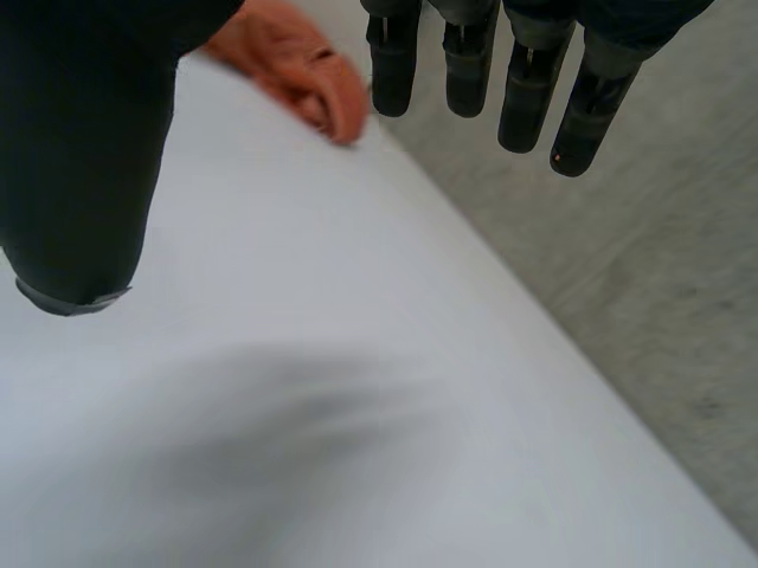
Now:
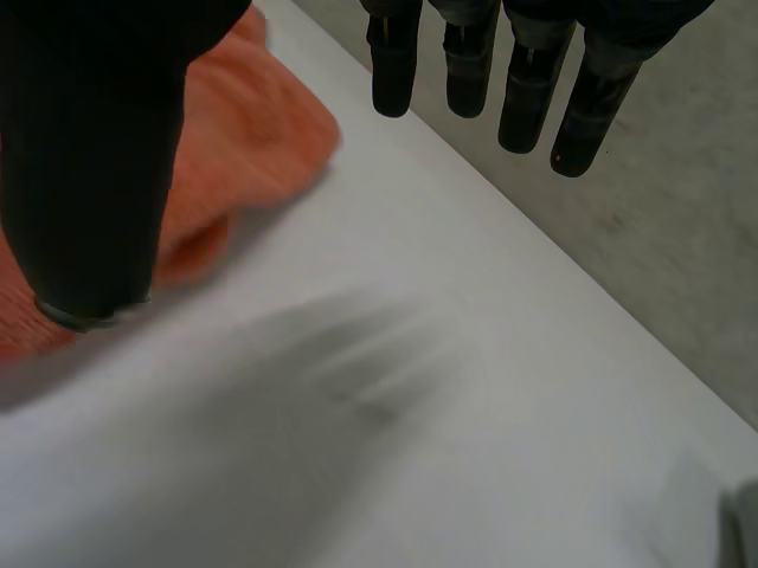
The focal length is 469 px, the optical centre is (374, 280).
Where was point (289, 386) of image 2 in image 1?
out of view
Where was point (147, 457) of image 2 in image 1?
out of view
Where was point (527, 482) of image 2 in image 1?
out of view
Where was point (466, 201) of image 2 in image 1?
[532, 373]
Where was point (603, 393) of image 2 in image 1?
out of view
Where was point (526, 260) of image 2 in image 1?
[596, 454]
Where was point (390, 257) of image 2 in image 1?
[453, 465]
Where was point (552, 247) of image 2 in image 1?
[622, 430]
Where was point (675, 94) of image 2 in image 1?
out of view
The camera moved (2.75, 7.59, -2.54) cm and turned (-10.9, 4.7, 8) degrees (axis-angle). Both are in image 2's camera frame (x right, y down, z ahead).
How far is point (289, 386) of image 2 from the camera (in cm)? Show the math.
In image 1: out of view, so can't triangulate
Estimated depth ≈ 22.8 cm
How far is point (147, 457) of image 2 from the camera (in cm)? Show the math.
In image 1: out of view, so can't triangulate
Estimated depth ≈ 17.1 cm
